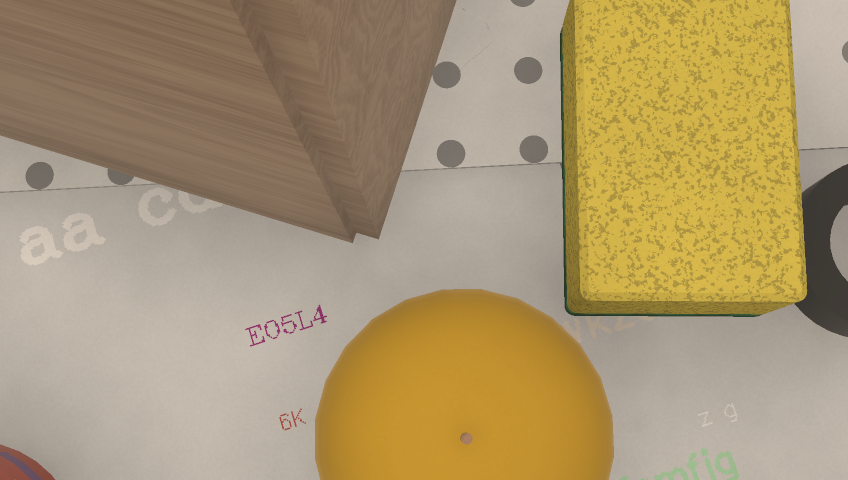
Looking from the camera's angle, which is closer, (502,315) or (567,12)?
(502,315)

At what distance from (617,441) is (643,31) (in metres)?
0.120

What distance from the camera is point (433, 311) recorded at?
0.252m

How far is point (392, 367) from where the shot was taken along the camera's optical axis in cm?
24.2

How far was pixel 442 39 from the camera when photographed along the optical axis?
0.321 m

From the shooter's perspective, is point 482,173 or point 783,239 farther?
point 482,173

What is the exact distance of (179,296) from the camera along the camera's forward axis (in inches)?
12.32

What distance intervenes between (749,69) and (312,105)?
5.71 inches

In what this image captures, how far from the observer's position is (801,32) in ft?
1.058

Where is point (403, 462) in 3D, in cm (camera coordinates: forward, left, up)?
(23.4, 0.5, -5.1)

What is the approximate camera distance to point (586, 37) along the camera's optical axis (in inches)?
11.08

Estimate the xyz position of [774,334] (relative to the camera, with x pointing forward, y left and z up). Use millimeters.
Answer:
(307, -106, -29)

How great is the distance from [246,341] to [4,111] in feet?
0.313

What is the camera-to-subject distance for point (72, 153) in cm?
31.2

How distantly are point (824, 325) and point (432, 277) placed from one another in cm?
11.8

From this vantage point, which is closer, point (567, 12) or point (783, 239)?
point (783, 239)

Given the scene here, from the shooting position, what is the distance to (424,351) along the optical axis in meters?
0.242
